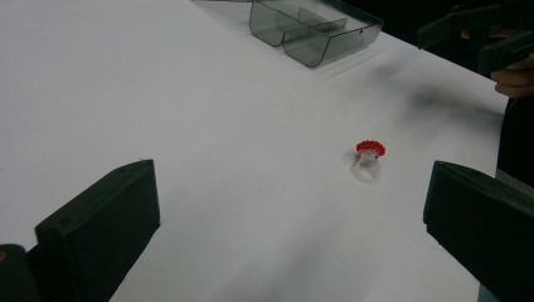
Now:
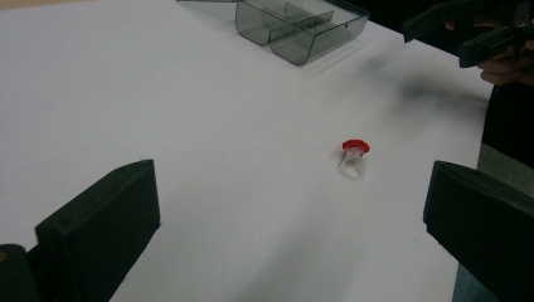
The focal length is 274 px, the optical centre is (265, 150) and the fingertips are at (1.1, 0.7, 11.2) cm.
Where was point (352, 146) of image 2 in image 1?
[366, 147]
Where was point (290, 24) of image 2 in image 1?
[305, 25]
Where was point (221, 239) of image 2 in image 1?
[226, 237]
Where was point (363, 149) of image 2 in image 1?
[378, 151]
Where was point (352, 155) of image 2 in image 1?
[366, 157]
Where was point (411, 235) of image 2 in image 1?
[428, 243]
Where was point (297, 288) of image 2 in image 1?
[307, 291]
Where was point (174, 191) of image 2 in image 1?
[175, 191]
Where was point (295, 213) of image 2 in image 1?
[306, 213]
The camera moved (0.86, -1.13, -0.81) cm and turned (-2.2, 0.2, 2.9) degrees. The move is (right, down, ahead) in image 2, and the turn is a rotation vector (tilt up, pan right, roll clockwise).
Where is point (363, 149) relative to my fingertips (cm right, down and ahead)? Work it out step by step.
In image 1: (378, 151)
Lens distortion: small
With the camera's turn undone = (378, 151) rotated by (2.2, -0.2, -2.9) degrees = (377, 135)
Disparity in x = 377 - 363 = 14 px
Pixels from centre = 377 - 265 = 112 px
Depth = (focal length · move right - pixels from centre · move ahead) / disparity = (274 · 0.86 - 112 · (-0.81)) / 14 = (235.64 - (-90.72)) / 14 = 326.36 / 14 = 23.3 cm
Right of the camera = (x - centre x) · depth / focal length = (363 - 265) · 23.3 / 274 = 8.3 cm
Down from the camera = (y - centre y) · depth / focal length = (149 - 150) · 23.3 / 274 = -0.1 cm
From the fingertips = (right, down, depth) - fingertips = (8.3, -0.1, 23.3) - (1.1, 0.7, 11.2) = (7.2, -0.8, 12.1) cm
Would closing now pinch that exact spot? no
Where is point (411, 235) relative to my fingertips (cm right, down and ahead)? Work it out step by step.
In image 1: (428, 243)
Lens distortion: small
With the camera's turn undone = (428, 243) rotated by (2.2, -0.2, -2.9) degrees = (429, 223)
Disparity in x = 429 - 411 = 18 px
Pixels from centre = 429 - 265 = 164 px
Depth = (focal length · move right - pixels from centre · move ahead) / disparity = (274 · 0.86 - 164 · (-0.81)) / 18 = (235.64 - (-132.84)) / 18 = 368.48 / 18 = 20.5 cm
Right of the camera ≈ 11.0 cm
Down from the camera ≈ 6.5 cm
From the fingertips = (right, down, depth) - fingertips = (11.0, 6.5, 20.5) - (1.1, 0.7, 11.2) = (9.9, 5.8, 9.3) cm
Would closing now pinch that exact spot? no
